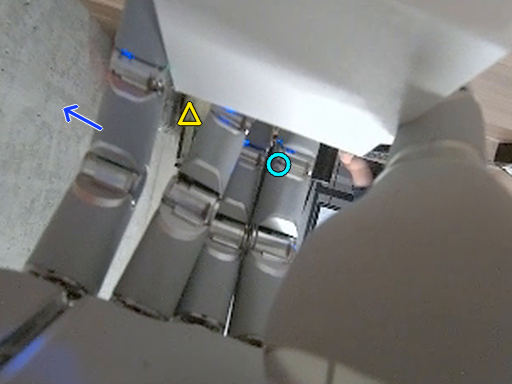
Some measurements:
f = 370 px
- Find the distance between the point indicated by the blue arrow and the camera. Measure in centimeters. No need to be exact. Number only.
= 82
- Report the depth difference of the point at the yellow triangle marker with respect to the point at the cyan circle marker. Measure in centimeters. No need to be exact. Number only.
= 99
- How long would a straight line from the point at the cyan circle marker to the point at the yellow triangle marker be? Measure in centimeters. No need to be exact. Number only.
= 103
